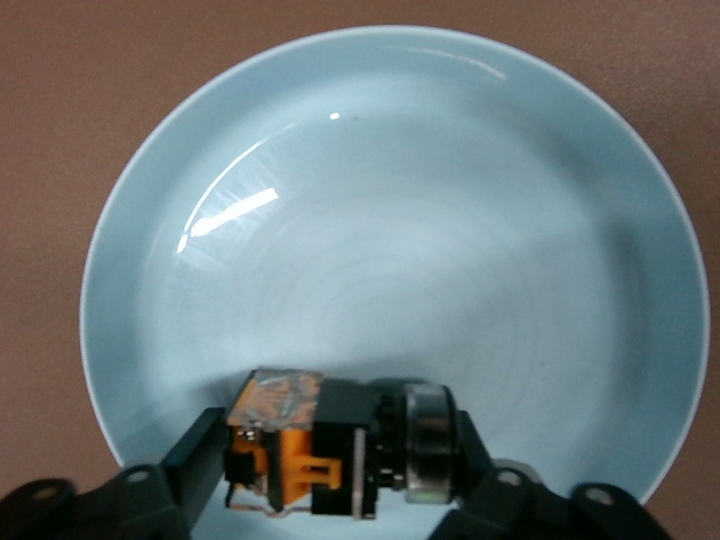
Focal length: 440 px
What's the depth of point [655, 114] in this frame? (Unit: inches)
Depth: 5.2 in.
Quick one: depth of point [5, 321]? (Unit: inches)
It's roughly 6.1 in from the lens.
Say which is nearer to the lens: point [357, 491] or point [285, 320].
Closer: point [357, 491]
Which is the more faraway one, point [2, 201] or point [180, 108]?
Point [2, 201] lies farther out.
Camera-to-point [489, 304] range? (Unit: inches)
Around 5.5 in.
